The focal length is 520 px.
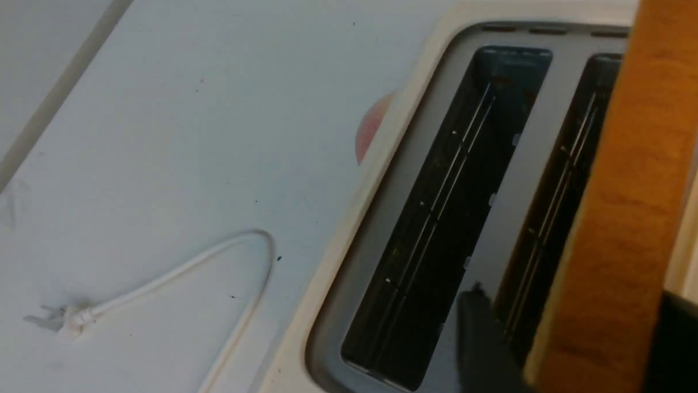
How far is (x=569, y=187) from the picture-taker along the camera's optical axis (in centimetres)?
18.3

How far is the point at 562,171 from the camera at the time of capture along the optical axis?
0.596 ft

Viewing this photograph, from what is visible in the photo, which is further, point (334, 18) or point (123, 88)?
point (123, 88)

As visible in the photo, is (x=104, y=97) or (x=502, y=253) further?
(x=104, y=97)

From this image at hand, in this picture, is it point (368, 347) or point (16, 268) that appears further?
point (16, 268)

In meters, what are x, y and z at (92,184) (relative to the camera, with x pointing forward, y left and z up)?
(0.605, 0.293, 0.013)

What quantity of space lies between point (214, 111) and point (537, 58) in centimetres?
42.2

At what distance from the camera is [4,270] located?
1.992 ft

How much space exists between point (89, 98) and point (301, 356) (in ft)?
2.118

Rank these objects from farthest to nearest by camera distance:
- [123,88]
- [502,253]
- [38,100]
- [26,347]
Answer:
1. [38,100]
2. [123,88]
3. [26,347]
4. [502,253]

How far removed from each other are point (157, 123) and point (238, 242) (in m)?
0.227

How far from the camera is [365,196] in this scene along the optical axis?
0.200 metres

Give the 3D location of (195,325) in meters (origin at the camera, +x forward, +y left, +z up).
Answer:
(0.435, 0.127, -0.107)

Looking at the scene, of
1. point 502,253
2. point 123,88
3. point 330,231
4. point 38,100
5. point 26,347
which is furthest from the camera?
point 38,100

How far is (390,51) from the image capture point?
0.484 meters

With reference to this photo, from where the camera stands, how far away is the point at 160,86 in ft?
2.090

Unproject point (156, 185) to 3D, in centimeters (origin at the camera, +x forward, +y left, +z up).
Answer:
(55.0, 20.1, 1.1)

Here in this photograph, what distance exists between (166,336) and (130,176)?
0.697ft

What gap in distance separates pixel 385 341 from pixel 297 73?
0.392 m

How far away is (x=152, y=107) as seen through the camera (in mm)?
624

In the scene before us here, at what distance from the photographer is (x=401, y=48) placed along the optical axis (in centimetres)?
48.0

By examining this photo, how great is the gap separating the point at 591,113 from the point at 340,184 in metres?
0.264

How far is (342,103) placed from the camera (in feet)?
1.579
